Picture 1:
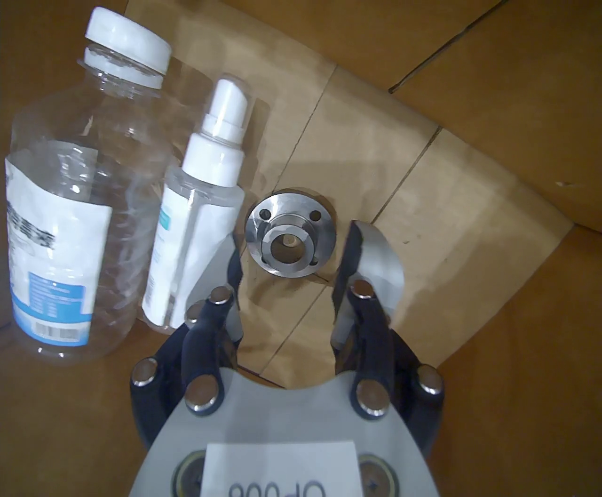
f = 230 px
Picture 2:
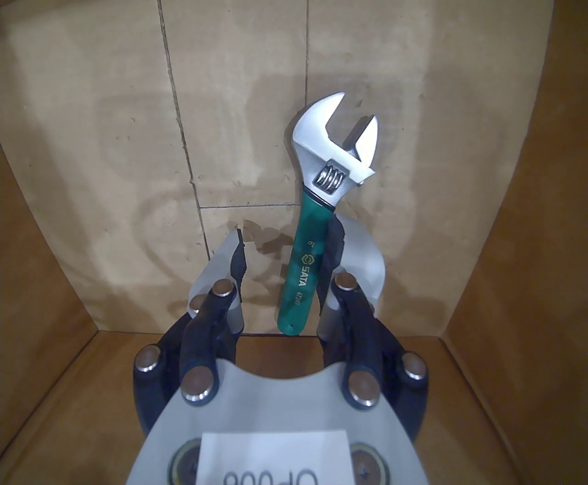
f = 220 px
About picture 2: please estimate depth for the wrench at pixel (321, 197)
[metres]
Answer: About 0.115m
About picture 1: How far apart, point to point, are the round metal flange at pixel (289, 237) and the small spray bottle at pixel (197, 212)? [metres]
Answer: About 0.051m
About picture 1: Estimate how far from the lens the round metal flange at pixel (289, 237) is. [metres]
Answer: About 0.133m
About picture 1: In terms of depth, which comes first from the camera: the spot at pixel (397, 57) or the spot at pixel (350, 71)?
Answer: The spot at pixel (397, 57)
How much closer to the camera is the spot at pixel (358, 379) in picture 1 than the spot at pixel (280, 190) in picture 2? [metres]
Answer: 0.062m
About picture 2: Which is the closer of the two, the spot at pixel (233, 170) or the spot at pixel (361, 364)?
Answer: The spot at pixel (361, 364)
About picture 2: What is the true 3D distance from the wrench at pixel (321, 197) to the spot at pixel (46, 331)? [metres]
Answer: About 0.205m
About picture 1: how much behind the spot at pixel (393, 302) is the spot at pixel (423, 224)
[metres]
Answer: About 0.042m
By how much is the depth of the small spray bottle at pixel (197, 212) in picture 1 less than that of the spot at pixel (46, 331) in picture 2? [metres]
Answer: 0.031m
